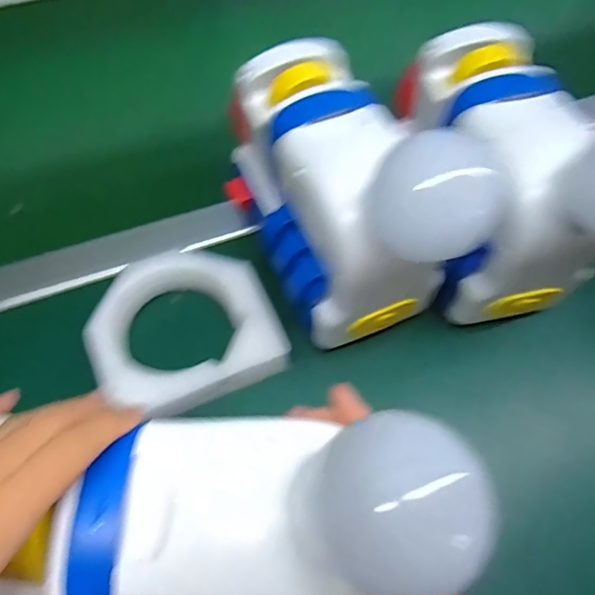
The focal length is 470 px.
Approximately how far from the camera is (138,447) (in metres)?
0.204

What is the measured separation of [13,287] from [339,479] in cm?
35.2

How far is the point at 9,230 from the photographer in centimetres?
43.8

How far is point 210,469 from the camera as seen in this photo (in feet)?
0.654

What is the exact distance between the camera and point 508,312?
1.178ft

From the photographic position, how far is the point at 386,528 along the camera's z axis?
0.146 metres

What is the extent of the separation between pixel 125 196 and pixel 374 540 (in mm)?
427

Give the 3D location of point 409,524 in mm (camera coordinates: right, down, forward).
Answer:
(35, 71, 146)

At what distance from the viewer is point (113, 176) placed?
467mm

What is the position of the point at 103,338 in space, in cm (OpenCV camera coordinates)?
(-13.8, 2.9, 33.4)

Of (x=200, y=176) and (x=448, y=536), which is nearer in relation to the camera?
(x=448, y=536)

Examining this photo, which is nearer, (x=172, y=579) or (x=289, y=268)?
(x=172, y=579)

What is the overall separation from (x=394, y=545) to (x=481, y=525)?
31 mm

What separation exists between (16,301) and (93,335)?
104mm

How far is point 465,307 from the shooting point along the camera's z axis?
0.349m

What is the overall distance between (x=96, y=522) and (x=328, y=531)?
97mm

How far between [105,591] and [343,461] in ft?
0.358

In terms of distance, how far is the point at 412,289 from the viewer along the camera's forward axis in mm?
325

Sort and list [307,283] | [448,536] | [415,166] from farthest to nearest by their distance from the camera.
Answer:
[307,283]
[415,166]
[448,536]

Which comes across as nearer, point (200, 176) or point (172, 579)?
point (172, 579)

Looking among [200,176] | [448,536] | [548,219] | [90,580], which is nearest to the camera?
[448,536]

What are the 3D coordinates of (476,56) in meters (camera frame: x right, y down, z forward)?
(0.124, -0.167, 0.326)

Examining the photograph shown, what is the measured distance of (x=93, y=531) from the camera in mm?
185
